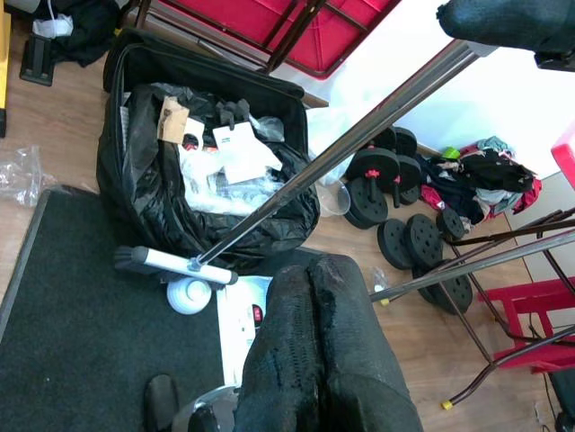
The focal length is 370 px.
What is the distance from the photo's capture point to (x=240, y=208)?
848 millimetres

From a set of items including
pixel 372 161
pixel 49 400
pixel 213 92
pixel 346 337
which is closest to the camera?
pixel 346 337

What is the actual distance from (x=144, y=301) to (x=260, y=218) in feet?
1.39

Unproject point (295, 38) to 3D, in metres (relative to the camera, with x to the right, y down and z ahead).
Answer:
(0.009, -0.500, 1.012)

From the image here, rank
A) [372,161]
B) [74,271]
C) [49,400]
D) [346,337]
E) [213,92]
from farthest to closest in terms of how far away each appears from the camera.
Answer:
[372,161] → [213,92] → [74,271] → [49,400] → [346,337]

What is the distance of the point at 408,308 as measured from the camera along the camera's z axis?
1328 millimetres

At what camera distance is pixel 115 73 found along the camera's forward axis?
695mm

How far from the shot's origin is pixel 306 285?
81 mm

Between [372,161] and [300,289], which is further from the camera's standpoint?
[372,161]

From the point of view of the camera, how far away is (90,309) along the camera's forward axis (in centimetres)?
71.7

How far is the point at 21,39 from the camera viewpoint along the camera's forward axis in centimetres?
83.9

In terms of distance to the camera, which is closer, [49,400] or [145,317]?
[49,400]

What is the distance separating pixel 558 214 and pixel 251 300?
3.189 feet

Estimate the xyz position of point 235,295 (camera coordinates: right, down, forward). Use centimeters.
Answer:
(-14.1, 20.0, 91.0)

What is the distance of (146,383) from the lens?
725 mm

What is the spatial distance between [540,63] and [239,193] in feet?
2.33

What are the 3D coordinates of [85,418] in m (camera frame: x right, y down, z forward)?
(-0.375, 0.366, 0.651)

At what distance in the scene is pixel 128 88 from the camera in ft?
2.47

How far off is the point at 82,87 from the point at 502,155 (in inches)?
68.97

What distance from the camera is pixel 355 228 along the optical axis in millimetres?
1322

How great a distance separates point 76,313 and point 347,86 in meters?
1.03

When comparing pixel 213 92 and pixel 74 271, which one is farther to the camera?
pixel 213 92

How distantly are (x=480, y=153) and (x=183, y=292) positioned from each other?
154.7cm
